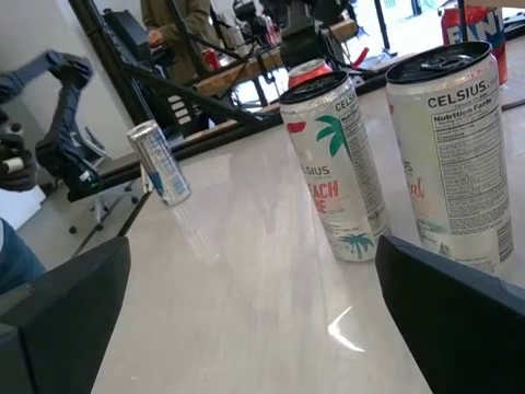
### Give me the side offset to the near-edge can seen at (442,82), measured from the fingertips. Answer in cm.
Right: 11 cm.

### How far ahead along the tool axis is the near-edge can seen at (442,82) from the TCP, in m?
0.11 m.

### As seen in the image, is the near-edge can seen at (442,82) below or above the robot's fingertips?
Above.

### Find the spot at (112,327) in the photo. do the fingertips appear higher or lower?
Higher.

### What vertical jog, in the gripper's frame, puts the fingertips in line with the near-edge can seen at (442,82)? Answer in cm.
Up: 5 cm.

